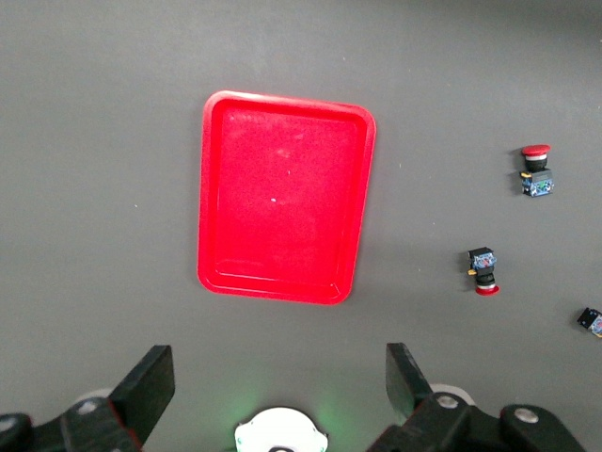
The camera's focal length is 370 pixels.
Operator: What's the range from the camera to the spot at (485, 386), in mm?
Robot: Looks like 703 millimetres.
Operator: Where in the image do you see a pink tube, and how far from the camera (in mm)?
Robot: I don't see any pink tube in this image.
Operator: How far back from the lens is the spot at (477, 282), in mm?
Robot: The spot at (477, 282) sits about 625 millimetres away.
